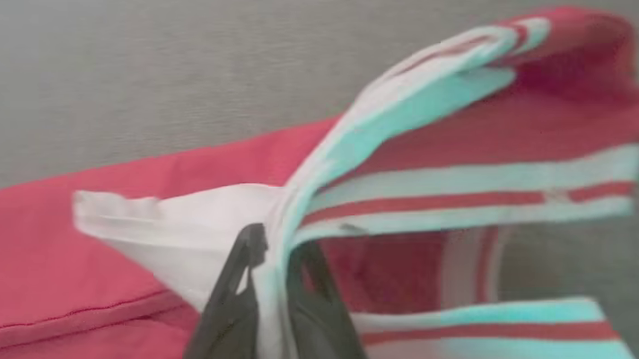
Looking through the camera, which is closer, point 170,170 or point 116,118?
point 170,170

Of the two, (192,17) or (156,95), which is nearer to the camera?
(156,95)

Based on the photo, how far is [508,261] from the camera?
18.2 cm

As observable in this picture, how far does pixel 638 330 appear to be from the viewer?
0.543 ft

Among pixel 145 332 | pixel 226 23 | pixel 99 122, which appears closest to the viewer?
pixel 145 332

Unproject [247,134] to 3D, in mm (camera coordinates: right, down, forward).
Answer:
(-37, -23, 226)

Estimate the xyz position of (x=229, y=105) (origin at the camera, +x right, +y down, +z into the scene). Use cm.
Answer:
(-4.9, -4.0, 23.8)

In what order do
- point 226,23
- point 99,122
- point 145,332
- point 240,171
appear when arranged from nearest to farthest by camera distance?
point 145,332 < point 240,171 < point 99,122 < point 226,23

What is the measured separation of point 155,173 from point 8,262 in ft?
0.287

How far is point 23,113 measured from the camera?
26.4 centimetres

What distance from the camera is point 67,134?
24.7 centimetres

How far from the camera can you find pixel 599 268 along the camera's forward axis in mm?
177

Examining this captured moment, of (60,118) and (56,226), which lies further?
(60,118)

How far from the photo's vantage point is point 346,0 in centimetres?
27.0

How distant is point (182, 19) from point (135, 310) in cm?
19.4

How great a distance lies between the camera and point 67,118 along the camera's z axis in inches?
10.01

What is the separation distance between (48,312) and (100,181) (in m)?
0.069

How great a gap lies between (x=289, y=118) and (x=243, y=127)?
0.024 meters

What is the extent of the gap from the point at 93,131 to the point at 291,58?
0.121m

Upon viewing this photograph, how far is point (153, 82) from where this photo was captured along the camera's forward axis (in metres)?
0.257

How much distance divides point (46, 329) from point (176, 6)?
219 mm

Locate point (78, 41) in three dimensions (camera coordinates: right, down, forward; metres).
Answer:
(-0.168, -0.097, 0.295)

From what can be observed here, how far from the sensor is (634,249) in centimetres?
17.9
